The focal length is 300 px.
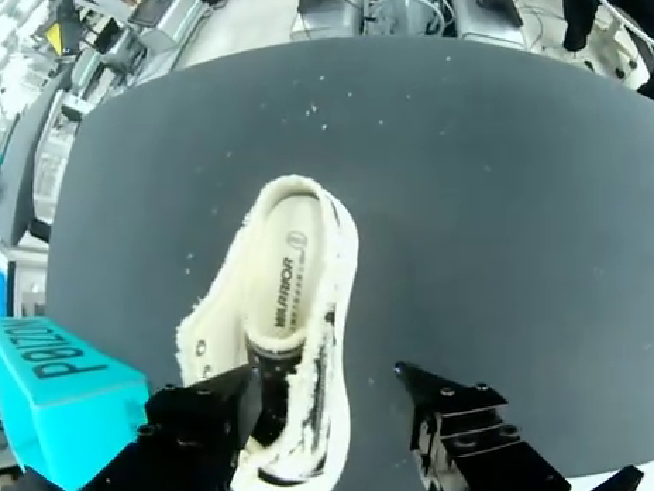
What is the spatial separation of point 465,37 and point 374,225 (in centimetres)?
86.8

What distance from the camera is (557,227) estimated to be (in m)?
0.182

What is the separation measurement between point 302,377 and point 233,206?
7.39 inches

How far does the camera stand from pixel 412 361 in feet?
0.667

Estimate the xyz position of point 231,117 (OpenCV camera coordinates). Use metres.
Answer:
(-0.100, -0.136, 0.284)

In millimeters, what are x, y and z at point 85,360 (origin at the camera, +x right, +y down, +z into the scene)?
(-307, 140, 263)

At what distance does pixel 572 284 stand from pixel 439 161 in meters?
0.147

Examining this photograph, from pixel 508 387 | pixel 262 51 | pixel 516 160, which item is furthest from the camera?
pixel 262 51

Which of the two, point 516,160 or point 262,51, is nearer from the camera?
point 516,160

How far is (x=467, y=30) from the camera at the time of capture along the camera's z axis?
2.173 ft

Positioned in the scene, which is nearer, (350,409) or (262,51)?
(350,409)

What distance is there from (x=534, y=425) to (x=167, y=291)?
36.9 cm

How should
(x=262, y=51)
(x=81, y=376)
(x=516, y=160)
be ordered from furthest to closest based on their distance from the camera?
(x=262, y=51), (x=81, y=376), (x=516, y=160)

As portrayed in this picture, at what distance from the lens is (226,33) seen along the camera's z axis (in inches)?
53.61

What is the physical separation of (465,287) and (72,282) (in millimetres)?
542

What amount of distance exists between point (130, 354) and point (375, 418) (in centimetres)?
29.3

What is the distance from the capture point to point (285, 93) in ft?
0.882

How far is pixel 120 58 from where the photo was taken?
54.56 inches

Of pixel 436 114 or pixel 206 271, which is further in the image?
pixel 206 271

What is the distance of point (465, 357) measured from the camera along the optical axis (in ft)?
0.629

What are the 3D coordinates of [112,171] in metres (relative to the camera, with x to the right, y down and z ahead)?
(-0.317, -0.115, 0.348)

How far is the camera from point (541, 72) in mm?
197

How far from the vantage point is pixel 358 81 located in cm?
24.8
